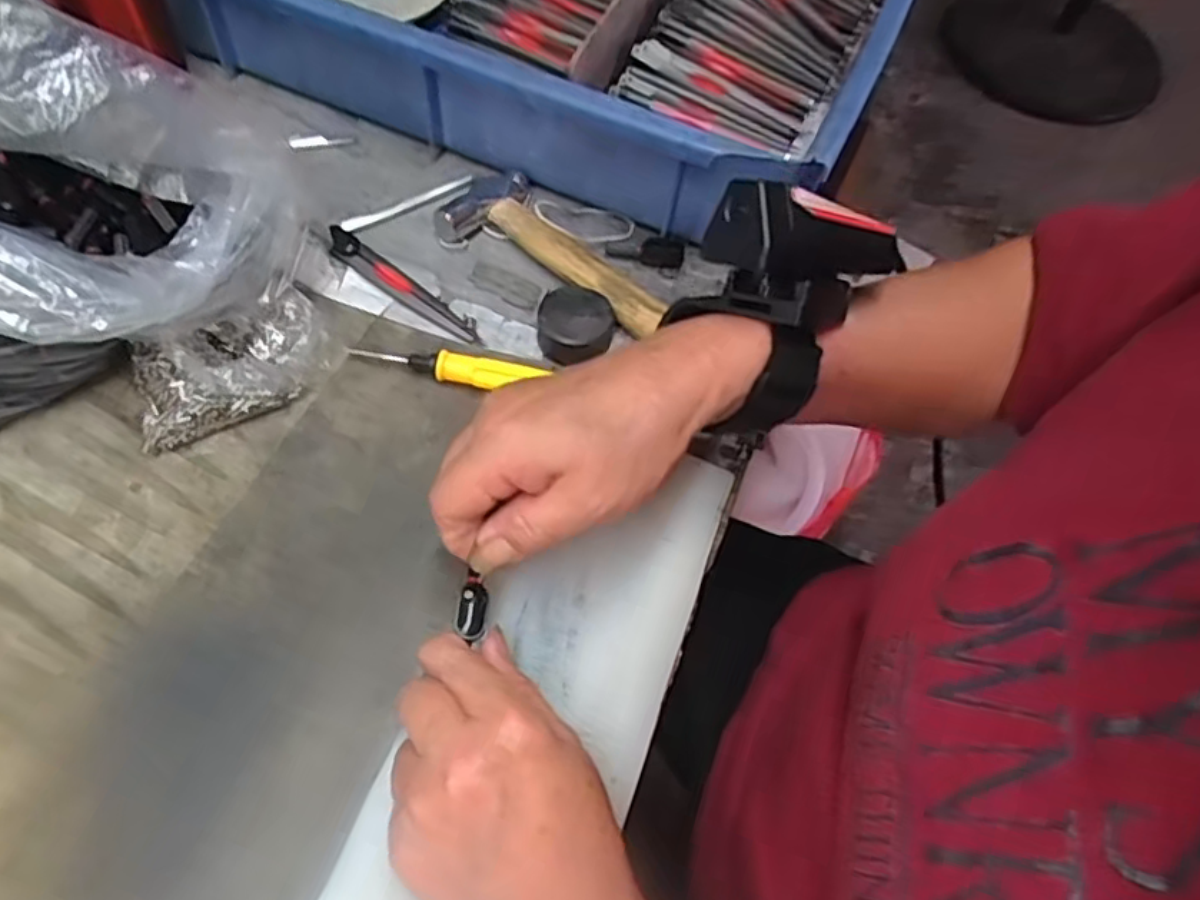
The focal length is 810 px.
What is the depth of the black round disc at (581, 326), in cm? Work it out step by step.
Endpoints: (535, 326), (618, 326)
Actual span ≈ 4.3 cm
Span in pixels = 618 - 535 = 83 px
Distance from the camera = focal length × actual span / span in pixels = 810 × 4.3 / 83 = 42.0 cm
